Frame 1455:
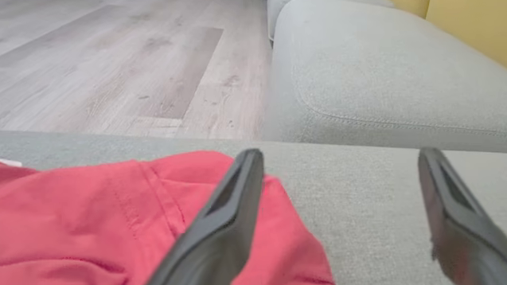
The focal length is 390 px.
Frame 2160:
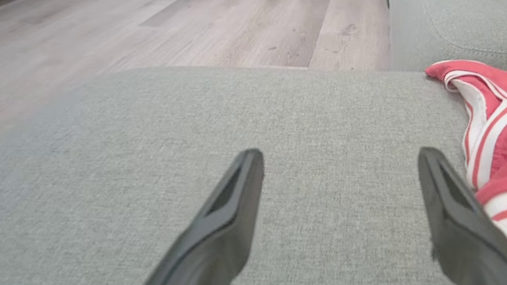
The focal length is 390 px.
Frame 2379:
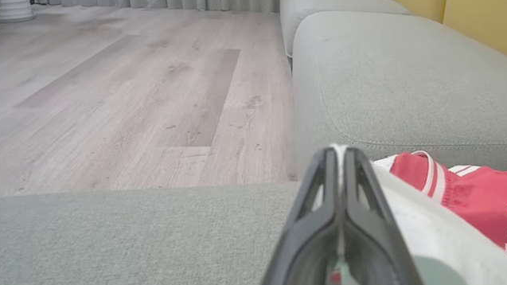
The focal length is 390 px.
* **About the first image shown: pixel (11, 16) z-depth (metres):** 2.09
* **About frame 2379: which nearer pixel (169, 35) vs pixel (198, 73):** pixel (198, 73)
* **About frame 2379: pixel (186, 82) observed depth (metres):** 1.77
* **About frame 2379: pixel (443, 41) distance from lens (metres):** 0.96
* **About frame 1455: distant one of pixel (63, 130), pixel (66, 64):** pixel (66, 64)
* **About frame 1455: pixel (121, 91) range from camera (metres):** 1.40
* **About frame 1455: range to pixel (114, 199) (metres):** 0.22
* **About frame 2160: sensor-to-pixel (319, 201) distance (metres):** 0.22
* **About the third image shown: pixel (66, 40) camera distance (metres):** 2.42
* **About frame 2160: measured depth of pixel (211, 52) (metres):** 1.38
